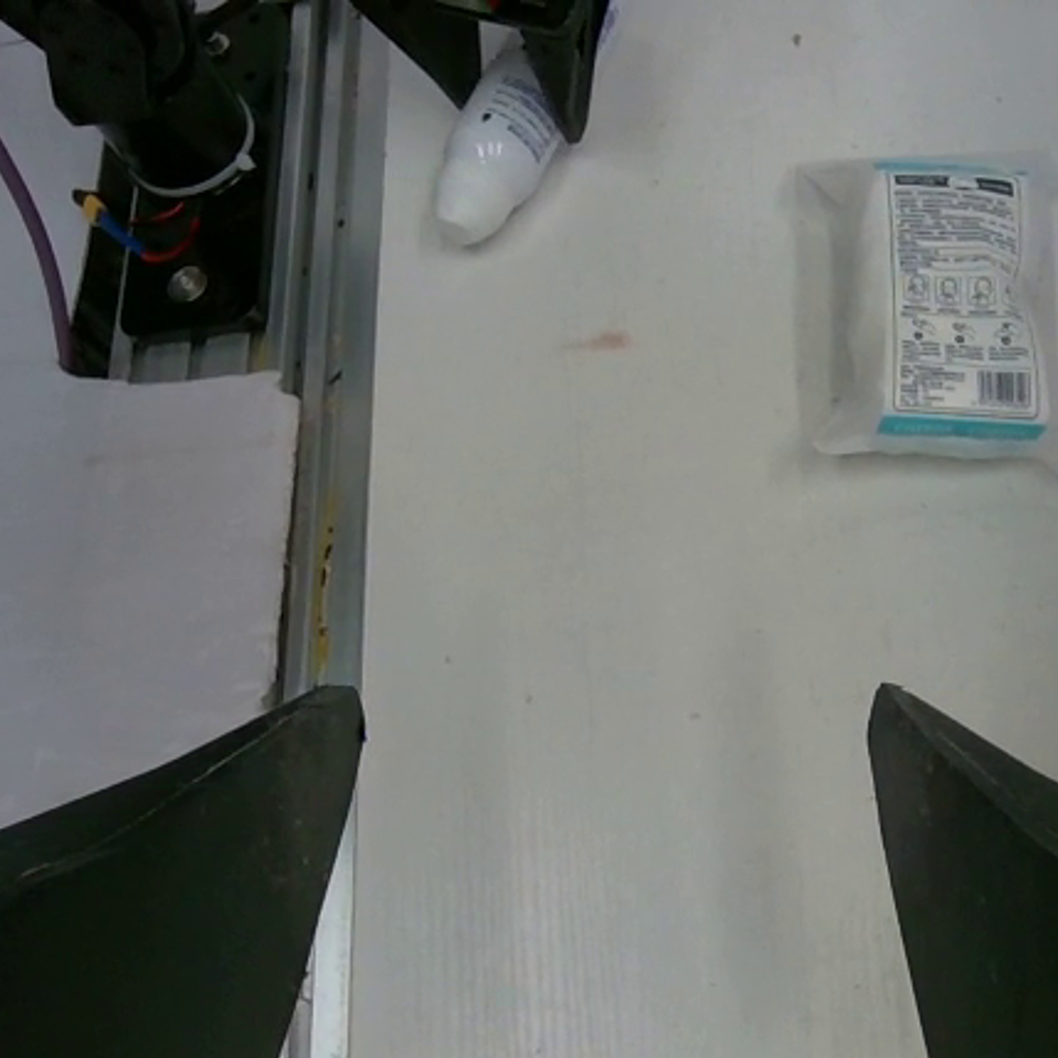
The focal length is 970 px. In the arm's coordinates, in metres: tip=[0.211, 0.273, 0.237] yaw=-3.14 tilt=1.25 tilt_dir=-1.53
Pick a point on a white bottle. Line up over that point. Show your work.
White bottle: pixel (501, 146)
Spot straight below the gripper: (693, 860)
Gap right in the picture ≈ -0.084 m
Gap up in the picture ≈ 0.309 m
Picture right, in the arm's axes = (cos(yaw), sin(yaw)) = (cos(-3.14), sin(-3.14)) = (-1.000, -0.002)
Picture up, in the arm's axes = (-sin(yaw), cos(yaw)) = (0.002, -1.000)
Move = gap right · picture right + gap up · picture up = -0.084 · (-1.000, -0.002) + 0.309 · (0.002, -1.000) = (0.085, -0.309) m
New position = tip + move = (0.211, 0.273) + (0.085, -0.309) = (0.296, -0.036) m
Length of the move = √(0.085² + (-0.309)²) = 0.320 m
Lined up before the move (within 0.02 m)? 0.320 ≥ 0.02, so no
